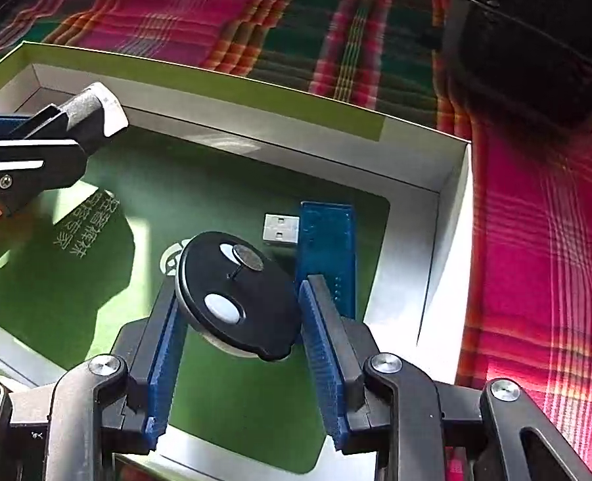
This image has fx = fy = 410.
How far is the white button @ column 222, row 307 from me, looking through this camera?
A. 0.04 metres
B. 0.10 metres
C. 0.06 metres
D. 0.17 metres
B
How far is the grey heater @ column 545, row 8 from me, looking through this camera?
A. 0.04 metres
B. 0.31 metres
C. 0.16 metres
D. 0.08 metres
C
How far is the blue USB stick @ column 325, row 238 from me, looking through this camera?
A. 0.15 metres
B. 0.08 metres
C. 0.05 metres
A
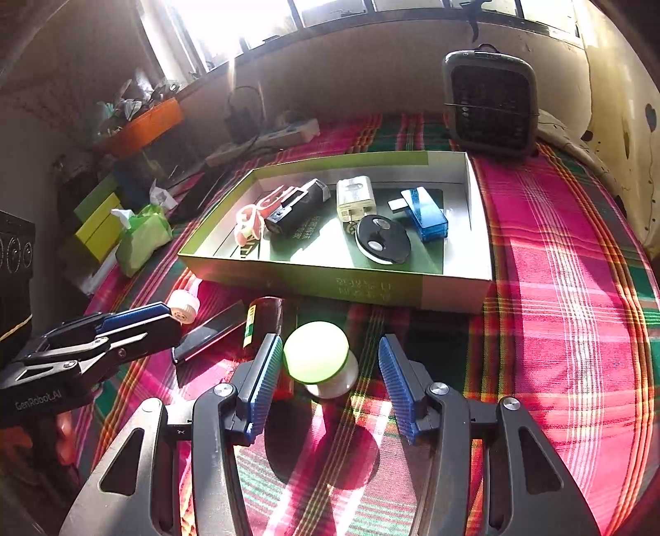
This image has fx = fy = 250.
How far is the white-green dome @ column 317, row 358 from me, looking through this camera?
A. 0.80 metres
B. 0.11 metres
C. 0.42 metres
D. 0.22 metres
B
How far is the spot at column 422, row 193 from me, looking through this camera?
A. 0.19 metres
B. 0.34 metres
A
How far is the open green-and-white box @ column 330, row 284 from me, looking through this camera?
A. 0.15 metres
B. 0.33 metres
A
